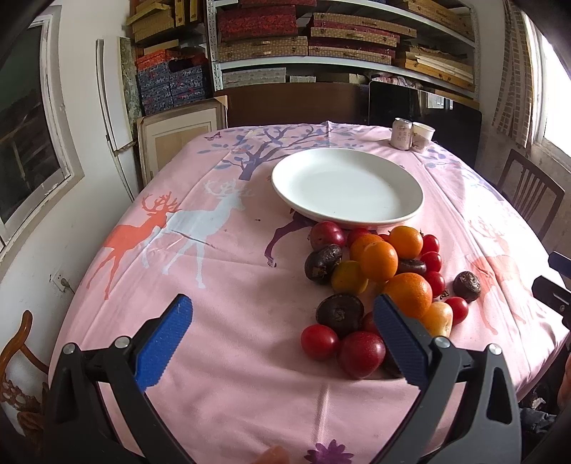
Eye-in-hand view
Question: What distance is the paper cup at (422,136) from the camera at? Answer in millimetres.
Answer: That's 499 mm.

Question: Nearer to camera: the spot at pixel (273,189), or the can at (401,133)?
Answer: The spot at pixel (273,189), it seems.

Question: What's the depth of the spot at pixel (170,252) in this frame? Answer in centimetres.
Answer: It's roughly 26.7 cm from the lens.

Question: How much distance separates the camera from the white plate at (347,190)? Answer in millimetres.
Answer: Roughly 361 mm from the viewpoint.

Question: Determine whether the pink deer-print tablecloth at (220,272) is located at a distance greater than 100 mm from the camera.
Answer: Yes

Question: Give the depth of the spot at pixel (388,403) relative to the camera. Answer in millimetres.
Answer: Around 120 mm.

